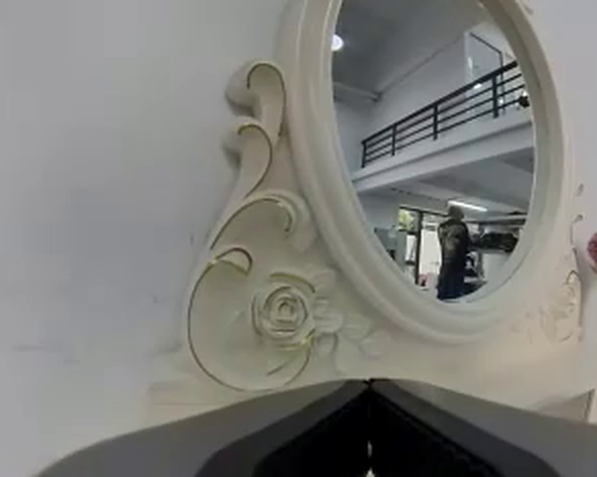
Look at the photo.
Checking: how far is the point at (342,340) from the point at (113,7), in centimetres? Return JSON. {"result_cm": 43.5}
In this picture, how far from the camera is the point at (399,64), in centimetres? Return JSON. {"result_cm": 38.7}
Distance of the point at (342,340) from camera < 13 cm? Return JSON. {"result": false}
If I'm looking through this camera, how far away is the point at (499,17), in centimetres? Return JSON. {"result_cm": 43.5}
